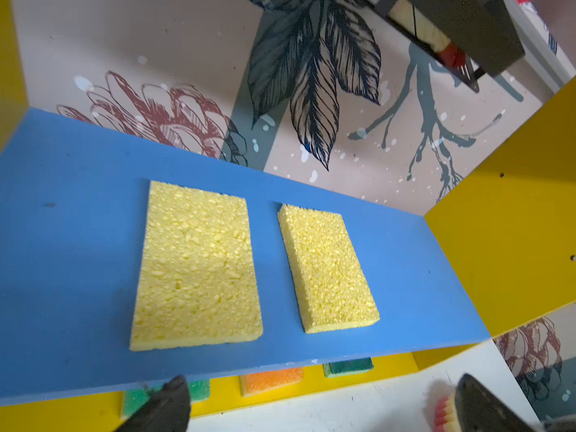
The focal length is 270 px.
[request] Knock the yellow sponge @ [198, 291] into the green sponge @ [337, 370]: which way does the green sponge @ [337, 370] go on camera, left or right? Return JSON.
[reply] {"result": "right"}
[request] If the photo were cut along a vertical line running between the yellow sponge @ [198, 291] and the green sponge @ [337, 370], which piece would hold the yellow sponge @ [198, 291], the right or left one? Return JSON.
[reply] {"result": "left"}
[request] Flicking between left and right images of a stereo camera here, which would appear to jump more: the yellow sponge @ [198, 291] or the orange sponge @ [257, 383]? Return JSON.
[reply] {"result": "the yellow sponge"}
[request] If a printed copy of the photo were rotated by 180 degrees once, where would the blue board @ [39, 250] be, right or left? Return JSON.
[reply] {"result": "right"}
